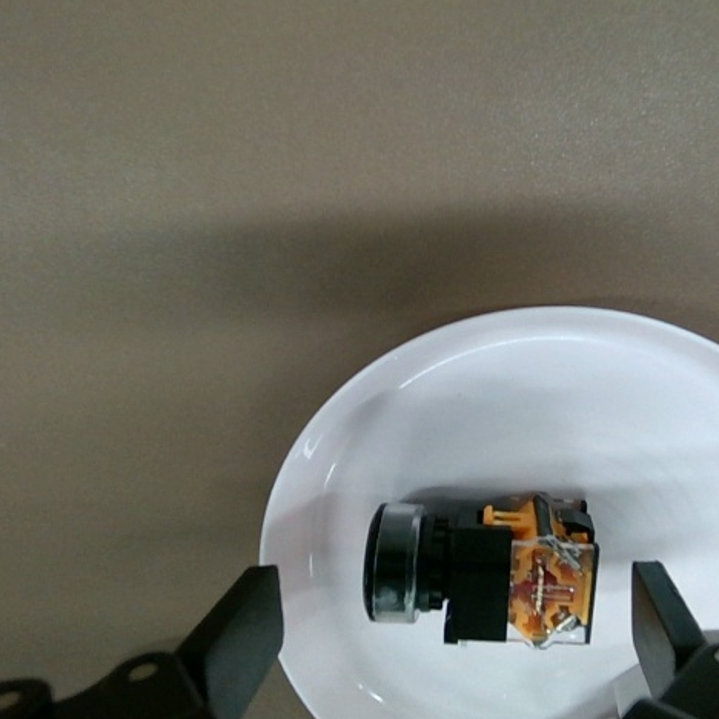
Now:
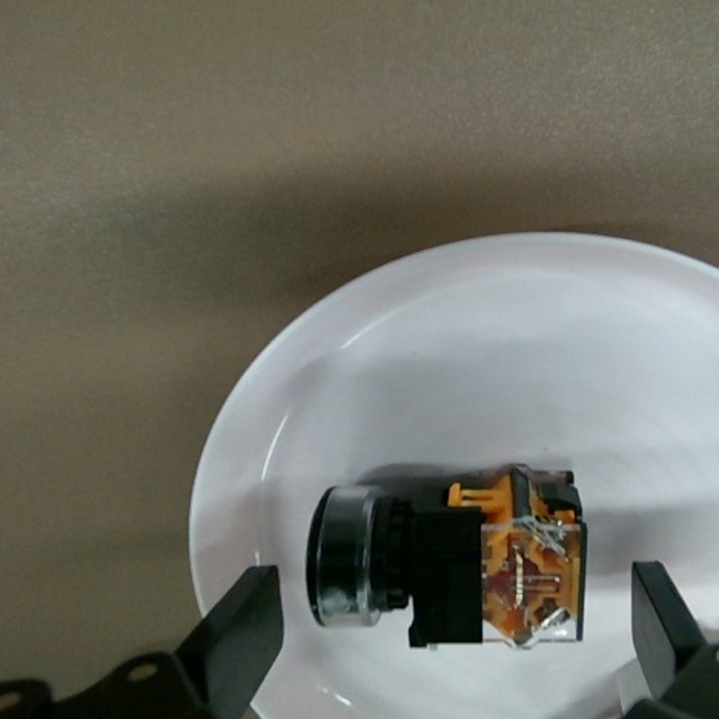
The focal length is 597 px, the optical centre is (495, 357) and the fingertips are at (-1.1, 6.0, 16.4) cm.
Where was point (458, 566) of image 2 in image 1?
[491, 574]
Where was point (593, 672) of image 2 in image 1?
[595, 678]
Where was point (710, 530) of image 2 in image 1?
[698, 554]
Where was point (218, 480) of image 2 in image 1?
[288, 494]
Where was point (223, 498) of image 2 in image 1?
[291, 510]
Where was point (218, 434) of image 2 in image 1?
[295, 455]
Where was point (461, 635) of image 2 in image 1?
[489, 633]
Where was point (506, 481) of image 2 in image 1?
[530, 506]
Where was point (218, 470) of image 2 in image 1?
[289, 487]
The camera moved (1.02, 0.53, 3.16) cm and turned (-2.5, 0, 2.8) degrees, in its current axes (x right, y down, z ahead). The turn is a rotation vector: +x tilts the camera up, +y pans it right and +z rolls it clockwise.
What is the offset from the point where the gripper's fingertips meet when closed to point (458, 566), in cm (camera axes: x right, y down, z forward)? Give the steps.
Match in image 1: (491, 574)
Lens distortion: small
Without the rotation = (491, 574) rotated by (2.5, 0, -2.8) degrees = (501, 545)
Parallax in x = 501 − 458 = 43 px
Pixels from centre = 501 − 495 = 6 px
Depth = (focal length × move right − pixels from centre × move ahead) ÷ parallax = (597 × 1.02 − 6 × 3.16) ÷ 43 = (608.94 − 18.96) ÷ 43 = 589.98 ÷ 43 = 13.7 cm
Right of the camera = (x − centre x) × depth ÷ focal length = (458 − 495) × 13.7 ÷ 597 = -0.8 cm
Down from the camera = (y − centre y) × depth ÷ focal length = (566 − 357) × 13.7 ÷ 597 = 4.8 cm
Offset = (right, down, depth) − fingertips = (-0.8, 4.8, 13.7) − (-1.1, 6.0, 16.4) = (0.3, -1.2, -2.7) cm
Would the fingertips close on that exact spot? maybe
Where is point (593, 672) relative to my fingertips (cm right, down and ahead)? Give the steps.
Match in image 1: (595, 678)
Lens distortion: small
Without the rotation = (595, 678) rotated by (2.5, 0, -2.8) degrees = (607, 640)
Parallax in y = 640 − 672 = -32 px
Pixels from centre = 640 − 357 = 283 px
Depth = (focal length × move down − pixels from centre × move ahead) ÷ parallax = (597 × 0.53 − 283 × 3.16) ÷ (-32) = (316.41 − 894.28) ÷ (-32) = -577.87 ÷ (-32) = 18.1 cm
Right of the camera ≈ 3.0 cm
Down from the camera ≈ 9.7 cm
Offset = (right, down, depth) − fingertips = (3.0, 9.7, 18.1) − (-1.1, 6.0, 16.4) = (4.1, 3.7, 1.7) cm
Would the fingertips close on that exact spot? no
